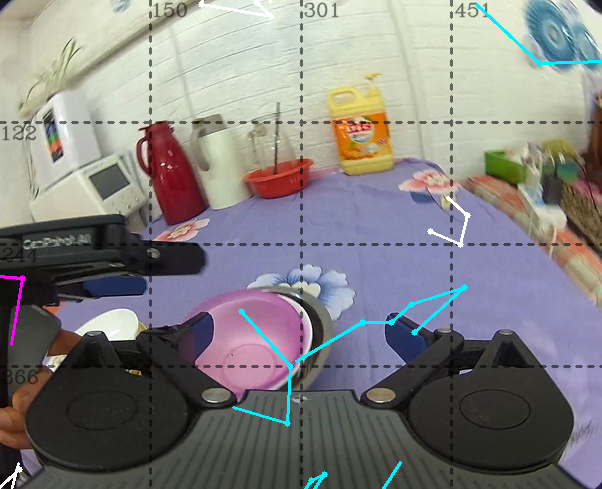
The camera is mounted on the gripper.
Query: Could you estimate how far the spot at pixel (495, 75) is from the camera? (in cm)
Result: 60.6 cm
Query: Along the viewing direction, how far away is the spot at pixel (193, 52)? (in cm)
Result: 66.8 cm
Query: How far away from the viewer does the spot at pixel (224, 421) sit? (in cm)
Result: 4.7 cm
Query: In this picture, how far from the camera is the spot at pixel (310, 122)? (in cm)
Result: 75.8 cm
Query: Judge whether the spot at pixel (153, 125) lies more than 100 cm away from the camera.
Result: No
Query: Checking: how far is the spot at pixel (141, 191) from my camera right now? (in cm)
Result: 87.0 cm
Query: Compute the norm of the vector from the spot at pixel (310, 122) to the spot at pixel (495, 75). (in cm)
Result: 63.7 cm
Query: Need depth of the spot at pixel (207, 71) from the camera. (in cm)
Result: 69.9 cm
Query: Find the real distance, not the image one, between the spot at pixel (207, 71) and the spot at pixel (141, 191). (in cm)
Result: 47.0 cm
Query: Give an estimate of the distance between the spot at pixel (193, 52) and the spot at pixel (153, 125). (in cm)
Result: 27.2 cm
